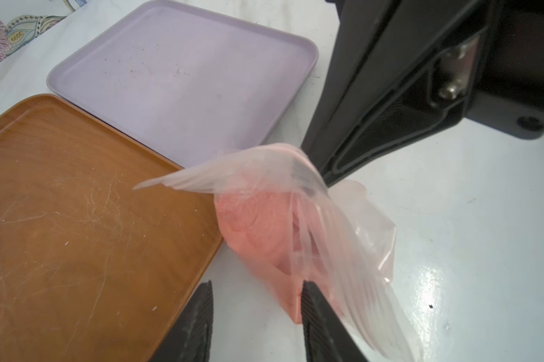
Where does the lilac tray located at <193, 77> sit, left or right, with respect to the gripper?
Left, as far as I can tell.
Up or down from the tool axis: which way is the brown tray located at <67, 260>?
The gripper should go down.
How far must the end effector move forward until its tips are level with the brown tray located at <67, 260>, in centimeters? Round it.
Close to 8 cm.
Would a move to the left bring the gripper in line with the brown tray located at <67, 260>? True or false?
true
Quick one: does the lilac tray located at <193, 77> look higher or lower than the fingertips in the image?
In the image, the lilac tray located at <193, 77> appears higher than the fingertips.
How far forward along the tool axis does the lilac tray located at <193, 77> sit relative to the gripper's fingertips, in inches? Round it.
About 10 in.
